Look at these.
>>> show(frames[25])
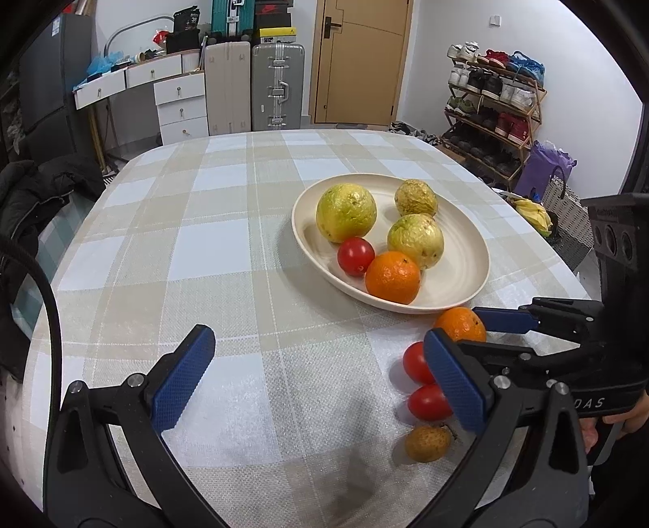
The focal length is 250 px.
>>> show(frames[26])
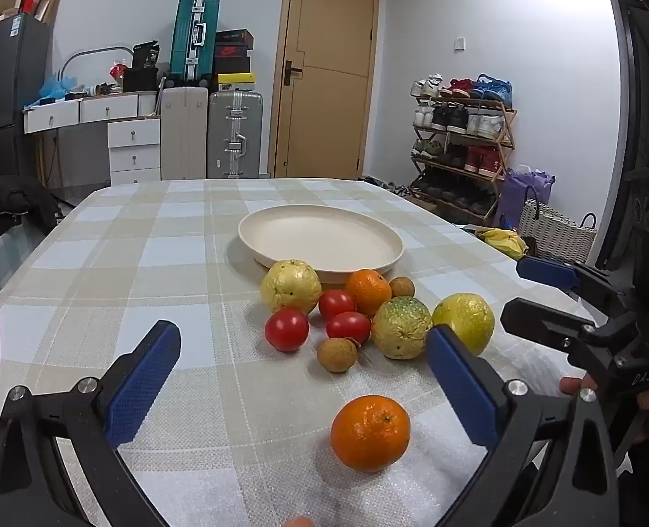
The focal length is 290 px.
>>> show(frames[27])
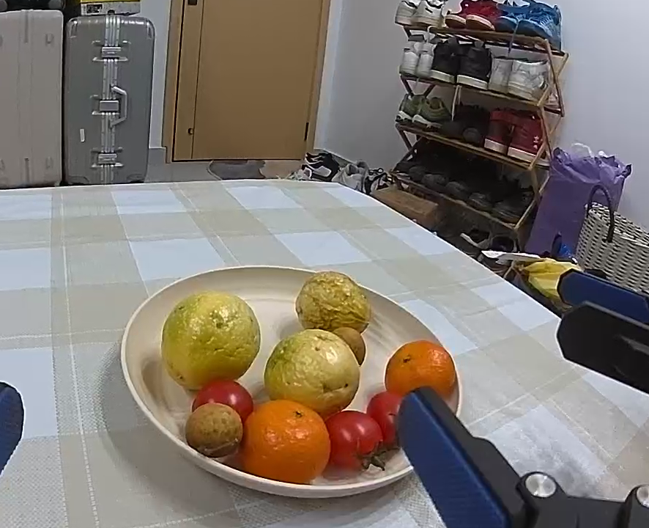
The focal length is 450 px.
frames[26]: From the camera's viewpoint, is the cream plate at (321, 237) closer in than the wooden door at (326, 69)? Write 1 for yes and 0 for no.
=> 1
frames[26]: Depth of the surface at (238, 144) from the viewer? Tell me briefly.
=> Estimated at 178.7 centimetres.
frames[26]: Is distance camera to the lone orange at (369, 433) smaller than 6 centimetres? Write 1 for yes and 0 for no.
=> 0
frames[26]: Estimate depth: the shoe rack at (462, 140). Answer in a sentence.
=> The camera is 179.6 centimetres from the shoe rack at (462, 140).
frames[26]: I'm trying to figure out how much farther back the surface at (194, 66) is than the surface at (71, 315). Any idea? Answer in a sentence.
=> The gap is 129.8 centimetres.
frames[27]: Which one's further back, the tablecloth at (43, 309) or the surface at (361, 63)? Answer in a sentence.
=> The surface at (361, 63) is further away.
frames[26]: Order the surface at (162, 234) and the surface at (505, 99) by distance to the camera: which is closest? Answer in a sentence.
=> That would be the surface at (162, 234).
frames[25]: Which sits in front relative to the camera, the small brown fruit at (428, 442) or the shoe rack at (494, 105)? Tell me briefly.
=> The small brown fruit, it seems.
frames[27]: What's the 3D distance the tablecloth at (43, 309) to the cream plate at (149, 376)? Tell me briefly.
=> About 12.7 centimetres, straight-line.
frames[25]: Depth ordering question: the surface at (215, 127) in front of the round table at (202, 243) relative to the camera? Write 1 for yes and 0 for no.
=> 0
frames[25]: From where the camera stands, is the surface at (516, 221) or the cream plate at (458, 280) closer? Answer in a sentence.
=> The cream plate at (458, 280) is nearer.
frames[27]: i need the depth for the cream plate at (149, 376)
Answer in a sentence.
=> That's 26.4 centimetres.
